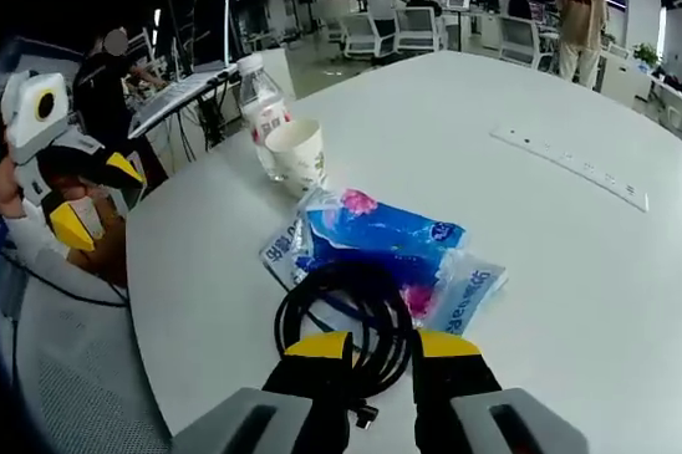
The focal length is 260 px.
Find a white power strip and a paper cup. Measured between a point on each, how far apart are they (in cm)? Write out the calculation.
White power strip: at (515, 137), depth ≈ 37.2 cm
Paper cup: at (305, 146), depth ≈ 26.1 cm
Offset across the image ≈ 30.7 cm
Depth offset = 37.2 - 26.1 = 11.1 cm
Distance = √(offset across the image² + depth offset²) = √(30.7² + 11.1²) = 32.6 cm
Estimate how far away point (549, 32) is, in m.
1.779
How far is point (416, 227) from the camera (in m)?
0.233
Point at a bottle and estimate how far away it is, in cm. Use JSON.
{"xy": [264, 108], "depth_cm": 27.6}
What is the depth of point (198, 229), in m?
0.303
